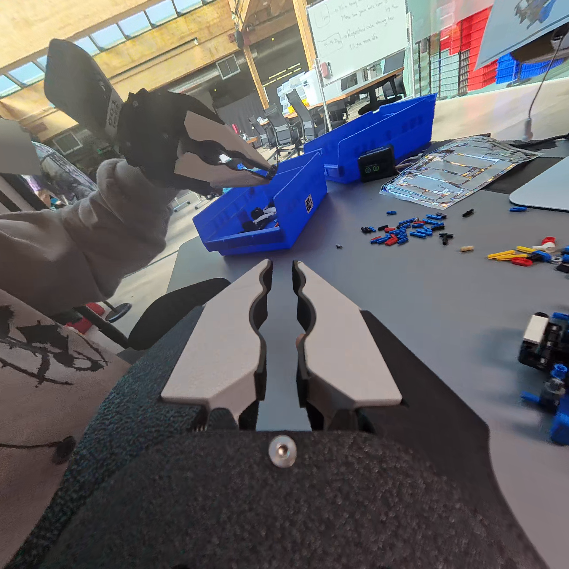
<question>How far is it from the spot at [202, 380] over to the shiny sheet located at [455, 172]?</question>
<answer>My estimate is 20.7 in.</answer>
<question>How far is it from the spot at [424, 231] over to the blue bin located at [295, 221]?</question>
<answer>My estimate is 8.7 in.</answer>
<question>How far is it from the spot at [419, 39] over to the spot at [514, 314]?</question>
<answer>My estimate is 232.7 in.</answer>
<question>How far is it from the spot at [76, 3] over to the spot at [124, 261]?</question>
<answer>My estimate is 229.6 in.</answer>
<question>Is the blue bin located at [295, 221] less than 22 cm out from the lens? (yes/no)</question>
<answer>no</answer>
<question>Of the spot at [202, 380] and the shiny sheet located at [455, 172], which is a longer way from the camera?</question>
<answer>The more distant is the shiny sheet located at [455, 172].</answer>
